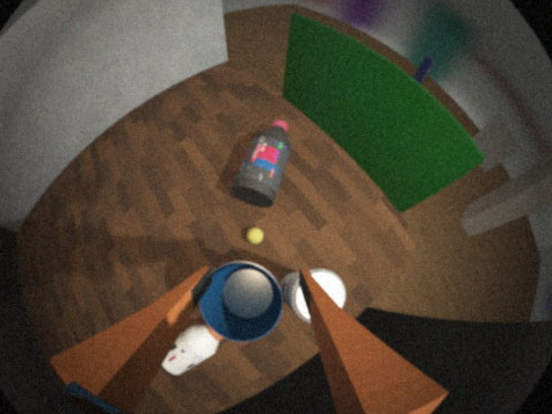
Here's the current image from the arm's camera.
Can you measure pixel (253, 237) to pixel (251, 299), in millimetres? 96
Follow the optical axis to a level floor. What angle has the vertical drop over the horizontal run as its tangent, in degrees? 70
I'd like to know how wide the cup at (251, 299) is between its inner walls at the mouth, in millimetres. 83
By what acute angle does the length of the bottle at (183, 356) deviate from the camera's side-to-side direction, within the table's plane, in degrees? 41
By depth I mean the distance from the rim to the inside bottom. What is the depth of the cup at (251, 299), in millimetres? 105
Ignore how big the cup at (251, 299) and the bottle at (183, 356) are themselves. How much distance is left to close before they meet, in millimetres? 22
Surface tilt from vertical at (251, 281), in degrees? 90
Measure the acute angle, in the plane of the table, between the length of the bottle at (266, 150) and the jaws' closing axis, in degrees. 73
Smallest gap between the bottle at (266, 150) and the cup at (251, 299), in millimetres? 98
